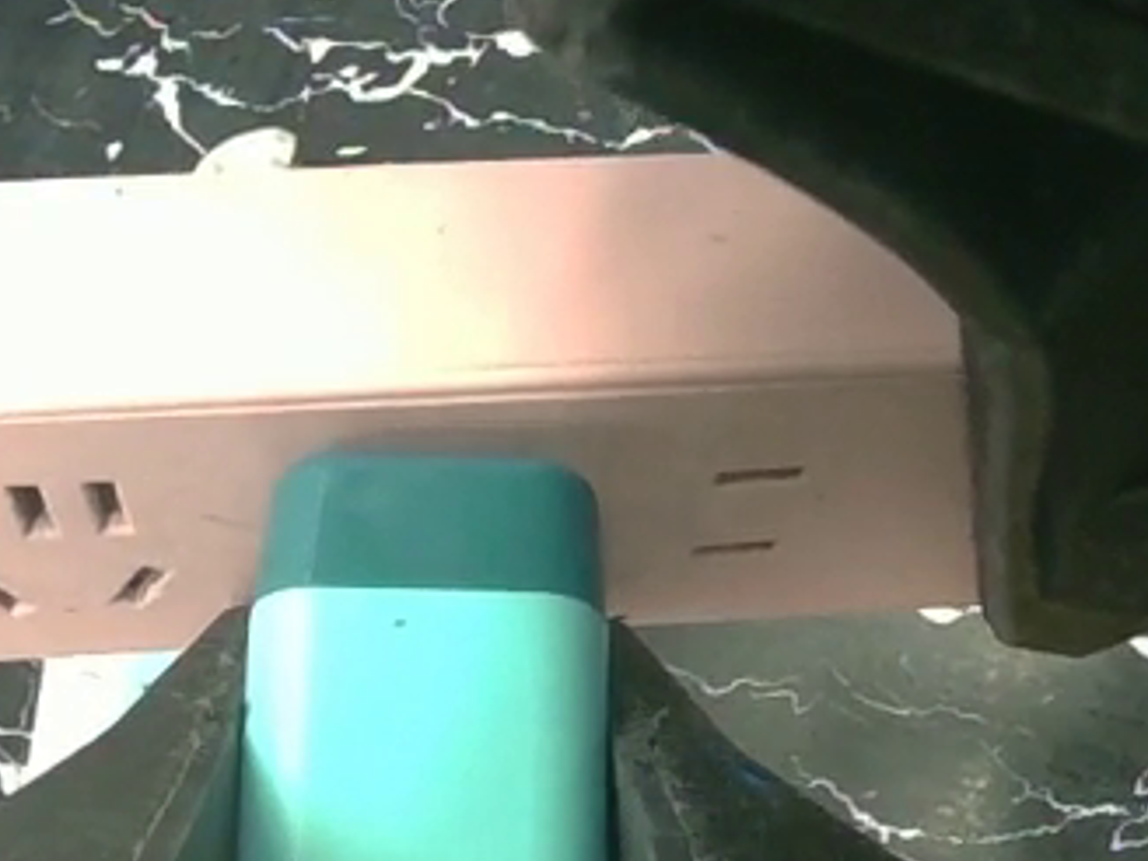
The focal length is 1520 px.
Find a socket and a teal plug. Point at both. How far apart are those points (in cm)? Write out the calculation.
Socket: at (1, 390), depth ≈ 11.8 cm
Teal plug: at (421, 855), depth ≈ 10.2 cm
Difference in the image plane ≈ 4.6 cm
Depth difference = 11.8 - 10.2 = 1.6 cm
Straight-line distance = √(difference in the image plane² + depth difference²) = √(4.6² + 1.6²) = 4.9 cm
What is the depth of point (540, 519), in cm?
11.5
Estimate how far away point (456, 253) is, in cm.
12.6
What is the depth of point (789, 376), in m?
0.122
